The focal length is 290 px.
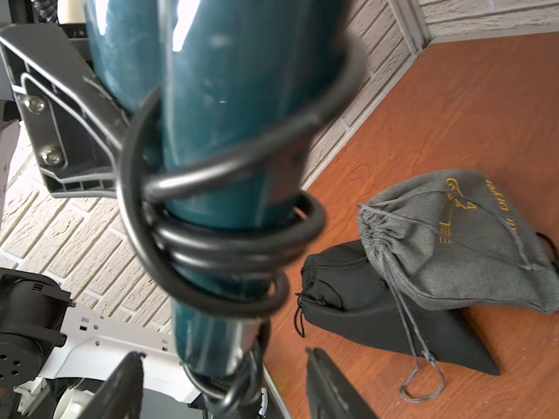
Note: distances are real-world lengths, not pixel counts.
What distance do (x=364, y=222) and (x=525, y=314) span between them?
0.608 feet

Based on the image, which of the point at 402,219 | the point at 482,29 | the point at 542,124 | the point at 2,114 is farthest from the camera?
the point at 482,29

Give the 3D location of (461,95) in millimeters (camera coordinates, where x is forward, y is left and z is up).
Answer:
(572, -310, 187)

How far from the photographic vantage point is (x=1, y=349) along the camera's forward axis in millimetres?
229

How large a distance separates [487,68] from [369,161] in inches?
9.13

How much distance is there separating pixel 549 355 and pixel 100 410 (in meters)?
0.424

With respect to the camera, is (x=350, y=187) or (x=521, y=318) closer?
(x=521, y=318)

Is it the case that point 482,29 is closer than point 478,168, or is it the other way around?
point 478,168

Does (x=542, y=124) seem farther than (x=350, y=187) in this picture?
No

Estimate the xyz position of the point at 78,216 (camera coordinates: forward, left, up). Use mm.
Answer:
(529, 410, -14)

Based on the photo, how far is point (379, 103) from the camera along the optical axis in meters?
0.693

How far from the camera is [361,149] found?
64.5 centimetres

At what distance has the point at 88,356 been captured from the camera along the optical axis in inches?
11.97

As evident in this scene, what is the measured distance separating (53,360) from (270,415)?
0.317 metres

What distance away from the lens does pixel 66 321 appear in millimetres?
288

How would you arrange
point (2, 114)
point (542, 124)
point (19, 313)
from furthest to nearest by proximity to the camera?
point (542, 124)
point (19, 313)
point (2, 114)

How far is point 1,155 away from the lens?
188 mm

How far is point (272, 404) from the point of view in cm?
45.9

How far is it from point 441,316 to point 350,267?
0.109 m

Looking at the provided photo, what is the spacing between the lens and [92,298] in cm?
61.6

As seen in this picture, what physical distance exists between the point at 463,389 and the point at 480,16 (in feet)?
1.860

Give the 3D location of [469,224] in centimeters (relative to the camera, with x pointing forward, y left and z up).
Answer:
(38.4, -21.3, -1.6)

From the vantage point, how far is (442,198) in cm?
37.5
